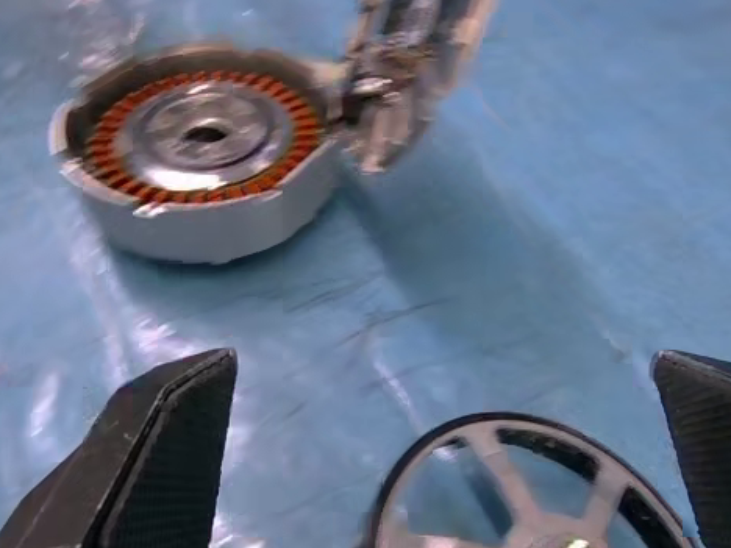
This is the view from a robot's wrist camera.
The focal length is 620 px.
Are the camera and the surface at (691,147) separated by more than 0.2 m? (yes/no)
yes
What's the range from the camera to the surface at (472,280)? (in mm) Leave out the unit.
216
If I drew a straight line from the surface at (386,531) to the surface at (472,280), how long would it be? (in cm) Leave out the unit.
10.3
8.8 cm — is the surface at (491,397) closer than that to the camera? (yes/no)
no
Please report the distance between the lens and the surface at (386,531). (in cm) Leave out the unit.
13.6
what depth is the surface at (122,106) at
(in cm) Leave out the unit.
22.3
